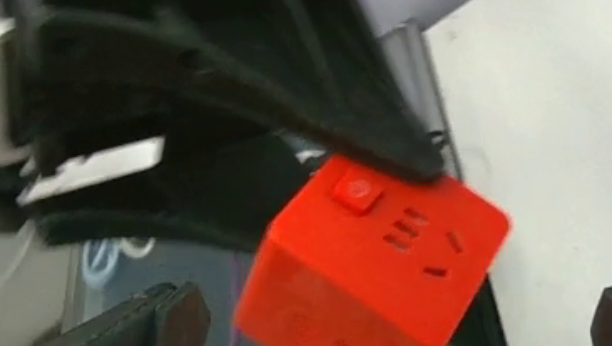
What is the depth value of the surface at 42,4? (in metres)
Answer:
I'd say 0.199m.
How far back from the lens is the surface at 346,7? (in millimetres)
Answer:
About 243mm from the camera.
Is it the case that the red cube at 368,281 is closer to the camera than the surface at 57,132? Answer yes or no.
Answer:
yes
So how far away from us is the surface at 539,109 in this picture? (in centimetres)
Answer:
Depth: 59.7cm.
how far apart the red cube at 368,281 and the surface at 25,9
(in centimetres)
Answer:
I get 11.4cm.
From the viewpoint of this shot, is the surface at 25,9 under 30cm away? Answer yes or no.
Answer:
yes
